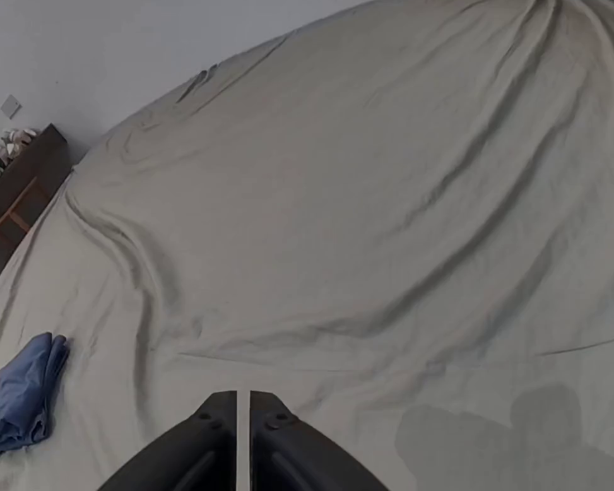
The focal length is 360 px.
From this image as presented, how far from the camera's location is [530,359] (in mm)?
229

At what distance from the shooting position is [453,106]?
1.537ft

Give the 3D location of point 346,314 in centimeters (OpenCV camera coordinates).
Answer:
(3.7, 6.3, 32.9)

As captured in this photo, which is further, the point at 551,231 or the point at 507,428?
the point at 551,231

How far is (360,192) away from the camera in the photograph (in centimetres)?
43.6

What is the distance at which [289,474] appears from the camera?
0.07 m

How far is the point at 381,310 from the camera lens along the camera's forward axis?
31.6cm

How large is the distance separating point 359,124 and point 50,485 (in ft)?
2.24

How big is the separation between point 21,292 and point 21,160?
1083 mm

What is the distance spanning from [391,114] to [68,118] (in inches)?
69.84

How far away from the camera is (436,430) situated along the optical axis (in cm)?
22.9

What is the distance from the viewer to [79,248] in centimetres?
71.7

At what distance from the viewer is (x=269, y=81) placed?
883 mm

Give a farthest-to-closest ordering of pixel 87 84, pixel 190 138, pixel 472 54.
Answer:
pixel 87 84, pixel 190 138, pixel 472 54

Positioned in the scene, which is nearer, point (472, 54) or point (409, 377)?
point (409, 377)

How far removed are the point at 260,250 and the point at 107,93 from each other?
1498 millimetres

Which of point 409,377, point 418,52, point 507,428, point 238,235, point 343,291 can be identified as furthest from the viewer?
point 418,52

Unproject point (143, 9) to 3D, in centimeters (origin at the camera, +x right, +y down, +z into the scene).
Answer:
(-60.2, -94.4, 111.5)

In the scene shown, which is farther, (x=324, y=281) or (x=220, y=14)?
(x=220, y=14)

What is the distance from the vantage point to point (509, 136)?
0.38 metres

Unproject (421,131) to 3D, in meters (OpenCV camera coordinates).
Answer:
(0.160, -0.152, 0.463)

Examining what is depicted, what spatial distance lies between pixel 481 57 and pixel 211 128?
0.62m

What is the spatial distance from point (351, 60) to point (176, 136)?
1.690 ft
